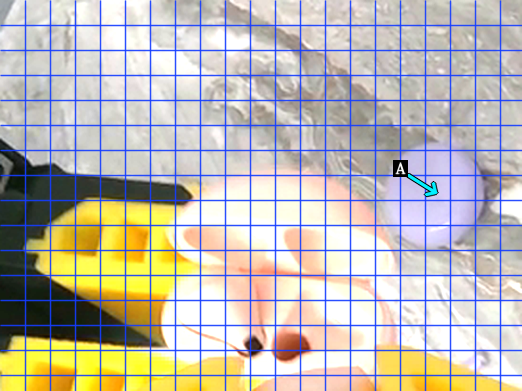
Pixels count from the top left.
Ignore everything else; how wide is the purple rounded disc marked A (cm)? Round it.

5 centimeters

